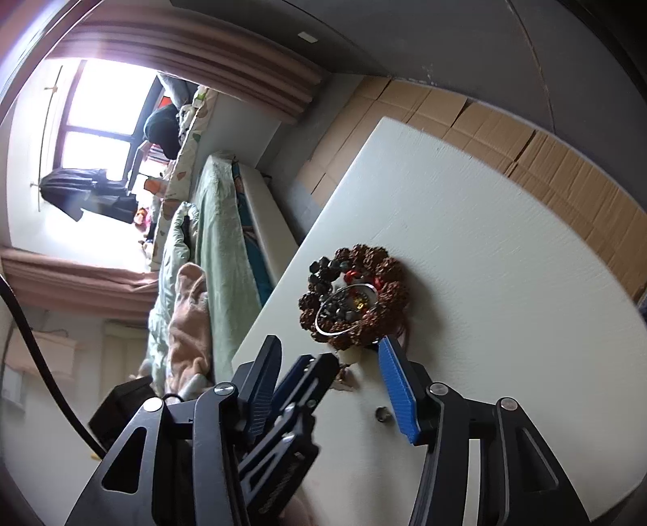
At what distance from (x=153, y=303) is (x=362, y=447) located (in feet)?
7.623

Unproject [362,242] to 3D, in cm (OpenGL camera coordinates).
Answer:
(3.0, 3.1, -21.2)

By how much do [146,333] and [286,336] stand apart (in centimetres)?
253.4

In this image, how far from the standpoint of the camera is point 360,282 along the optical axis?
0.185 metres

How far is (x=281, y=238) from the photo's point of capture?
3.028 ft

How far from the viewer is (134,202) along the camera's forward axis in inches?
66.86

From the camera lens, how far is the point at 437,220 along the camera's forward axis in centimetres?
15.6

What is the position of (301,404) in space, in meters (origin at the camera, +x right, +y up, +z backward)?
(-0.015, -0.075, -0.135)

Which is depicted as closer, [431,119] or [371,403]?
[371,403]

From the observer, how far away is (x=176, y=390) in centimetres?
50.5

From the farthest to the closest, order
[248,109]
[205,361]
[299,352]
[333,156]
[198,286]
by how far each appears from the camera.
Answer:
1. [248,109]
2. [333,156]
3. [198,286]
4. [205,361]
5. [299,352]

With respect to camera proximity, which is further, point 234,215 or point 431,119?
point 234,215

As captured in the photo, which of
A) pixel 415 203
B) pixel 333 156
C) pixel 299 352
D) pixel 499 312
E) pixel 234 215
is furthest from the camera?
pixel 333 156

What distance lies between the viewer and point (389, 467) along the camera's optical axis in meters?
0.149

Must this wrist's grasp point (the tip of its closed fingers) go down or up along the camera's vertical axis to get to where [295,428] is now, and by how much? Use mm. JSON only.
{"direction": "down", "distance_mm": 45}

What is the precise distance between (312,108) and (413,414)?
65.72 inches

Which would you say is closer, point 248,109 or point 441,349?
point 441,349

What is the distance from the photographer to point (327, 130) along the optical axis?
1.132m

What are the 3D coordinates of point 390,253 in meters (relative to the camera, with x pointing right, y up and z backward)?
(0.048, 0.020, -0.187)

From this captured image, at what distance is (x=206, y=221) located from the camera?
848 mm

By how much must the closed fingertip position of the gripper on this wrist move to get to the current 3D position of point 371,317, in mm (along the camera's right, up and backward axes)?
(28, 11, -33)

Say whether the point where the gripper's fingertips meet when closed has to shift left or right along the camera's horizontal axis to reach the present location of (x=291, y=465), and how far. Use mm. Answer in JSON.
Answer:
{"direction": "left", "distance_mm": 18}

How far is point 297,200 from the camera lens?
123.9 cm

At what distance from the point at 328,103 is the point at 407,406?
152.3 centimetres

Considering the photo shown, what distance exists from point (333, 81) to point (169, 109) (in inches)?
52.52

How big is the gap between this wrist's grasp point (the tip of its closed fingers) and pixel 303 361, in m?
0.072
